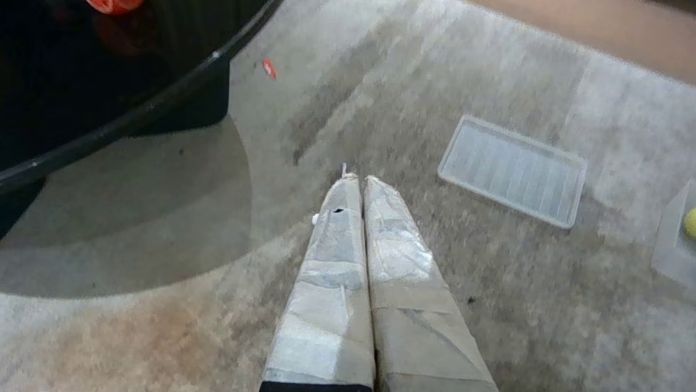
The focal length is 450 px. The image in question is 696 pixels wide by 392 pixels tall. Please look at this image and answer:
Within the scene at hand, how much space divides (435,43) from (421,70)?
0.366 feet

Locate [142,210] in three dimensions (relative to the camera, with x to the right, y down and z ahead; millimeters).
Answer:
(-380, 27, 799)

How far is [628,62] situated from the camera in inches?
45.84

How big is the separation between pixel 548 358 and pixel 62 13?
2.622ft

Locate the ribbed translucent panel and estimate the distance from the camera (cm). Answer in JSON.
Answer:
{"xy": [511, 170], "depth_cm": 92.7}

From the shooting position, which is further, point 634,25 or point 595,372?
point 634,25

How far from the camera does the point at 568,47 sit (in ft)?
3.870

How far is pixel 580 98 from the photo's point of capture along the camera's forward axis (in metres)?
1.071

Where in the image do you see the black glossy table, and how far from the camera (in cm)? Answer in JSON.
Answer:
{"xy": [100, 124], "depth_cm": 35.1}

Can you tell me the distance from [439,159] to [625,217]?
365 mm

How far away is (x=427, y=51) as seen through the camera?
1.118 meters

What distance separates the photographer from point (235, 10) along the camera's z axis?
448 millimetres

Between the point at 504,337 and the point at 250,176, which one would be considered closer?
the point at 504,337

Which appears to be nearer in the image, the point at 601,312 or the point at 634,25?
the point at 601,312

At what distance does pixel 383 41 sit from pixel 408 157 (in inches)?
14.32

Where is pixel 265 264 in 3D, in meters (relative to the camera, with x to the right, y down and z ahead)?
(-0.144, 0.118, 0.763)

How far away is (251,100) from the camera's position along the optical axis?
975 mm

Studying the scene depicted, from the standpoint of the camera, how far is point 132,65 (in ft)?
1.290

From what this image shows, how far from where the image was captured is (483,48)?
114.3cm
